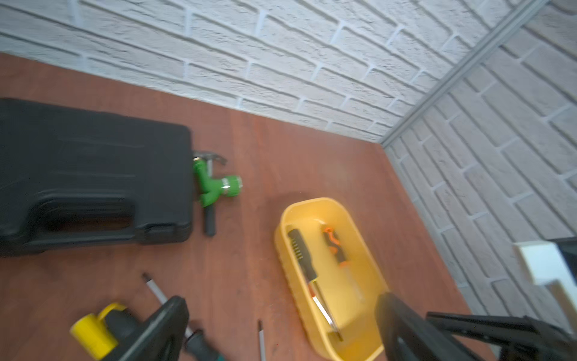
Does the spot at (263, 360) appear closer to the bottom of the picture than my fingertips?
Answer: Yes
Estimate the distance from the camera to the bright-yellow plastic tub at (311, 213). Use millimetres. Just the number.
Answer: 438
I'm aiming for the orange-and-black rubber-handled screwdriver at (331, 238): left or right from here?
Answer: right
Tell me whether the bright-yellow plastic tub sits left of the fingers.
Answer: No
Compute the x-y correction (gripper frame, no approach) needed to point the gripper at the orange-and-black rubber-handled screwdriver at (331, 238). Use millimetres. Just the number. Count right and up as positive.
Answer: (101, -203)
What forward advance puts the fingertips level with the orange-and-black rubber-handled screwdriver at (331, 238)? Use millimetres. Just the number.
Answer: 274
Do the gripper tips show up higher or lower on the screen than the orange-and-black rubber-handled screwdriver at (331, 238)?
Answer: Lower
